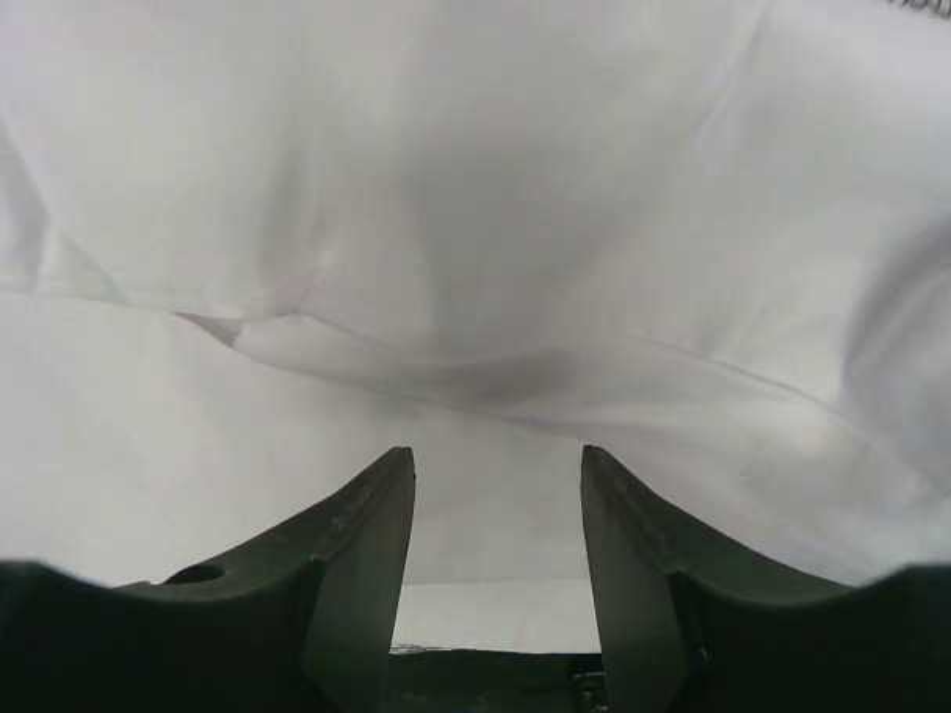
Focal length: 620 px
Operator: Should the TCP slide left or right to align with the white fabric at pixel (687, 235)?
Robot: Right
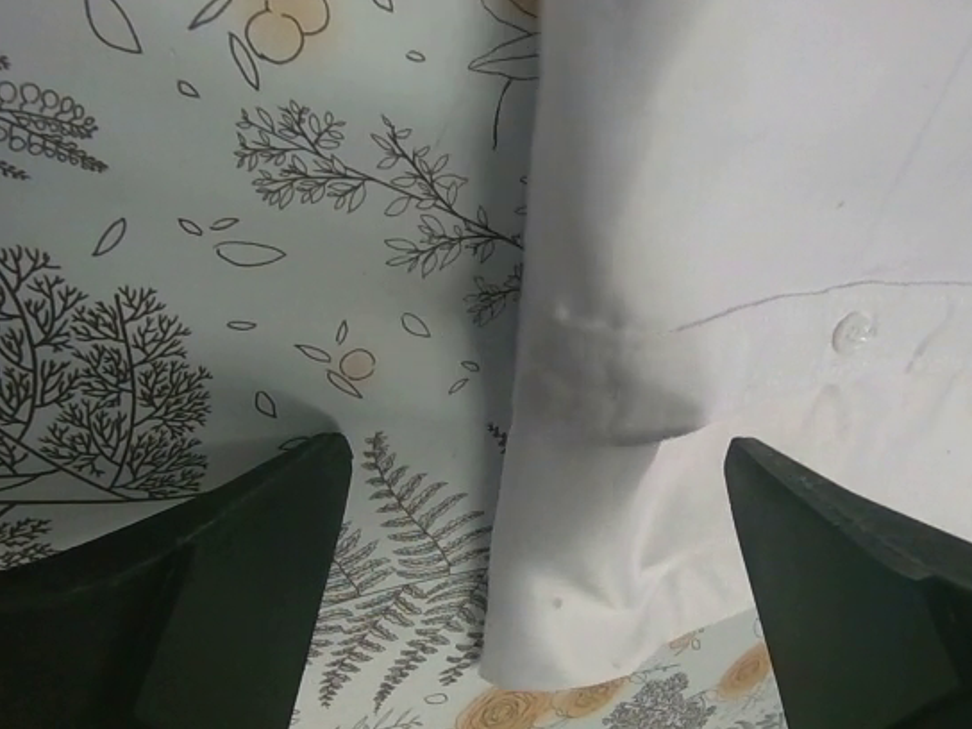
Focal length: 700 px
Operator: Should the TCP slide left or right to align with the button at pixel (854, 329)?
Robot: Right
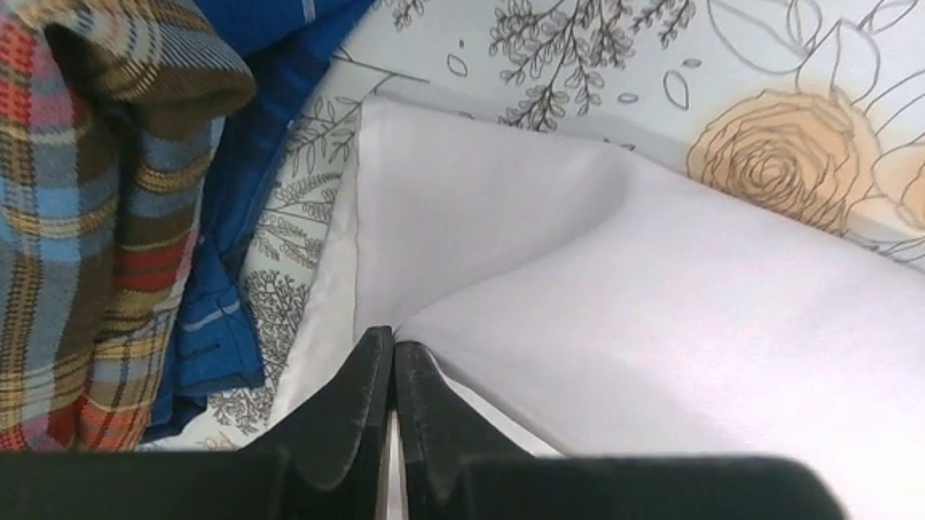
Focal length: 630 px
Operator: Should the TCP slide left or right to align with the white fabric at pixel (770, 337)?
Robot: Right
